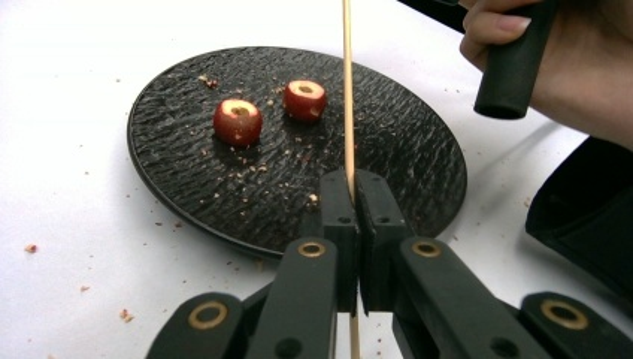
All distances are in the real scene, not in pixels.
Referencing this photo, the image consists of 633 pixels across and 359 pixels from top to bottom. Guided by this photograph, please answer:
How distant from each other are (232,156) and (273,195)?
0.038m

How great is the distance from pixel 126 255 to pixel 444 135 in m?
0.208

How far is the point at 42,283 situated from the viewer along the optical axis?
0.131m

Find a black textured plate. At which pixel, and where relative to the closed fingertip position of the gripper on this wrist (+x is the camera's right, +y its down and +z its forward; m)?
(187,186), offset (-0.072, -0.004, 0.043)

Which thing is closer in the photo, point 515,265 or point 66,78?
point 515,265

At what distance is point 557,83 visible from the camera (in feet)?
0.503

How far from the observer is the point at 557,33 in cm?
15.5

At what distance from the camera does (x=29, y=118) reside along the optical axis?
0.193 meters

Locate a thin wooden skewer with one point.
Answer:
[347, 90]

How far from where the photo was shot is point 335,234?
0.253 feet

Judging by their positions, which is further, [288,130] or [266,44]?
[266,44]

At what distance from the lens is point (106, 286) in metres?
0.134

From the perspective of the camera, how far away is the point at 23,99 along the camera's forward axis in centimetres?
20.4

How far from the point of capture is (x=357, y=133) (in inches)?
9.20

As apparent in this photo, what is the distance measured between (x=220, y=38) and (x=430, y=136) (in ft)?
0.743

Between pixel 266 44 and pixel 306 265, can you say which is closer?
pixel 306 265

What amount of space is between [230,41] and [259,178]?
20.2 cm

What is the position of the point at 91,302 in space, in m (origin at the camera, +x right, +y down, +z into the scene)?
(-0.090, 0.049, 0.129)

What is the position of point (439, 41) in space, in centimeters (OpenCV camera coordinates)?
(17.1, -19.3, 44.9)
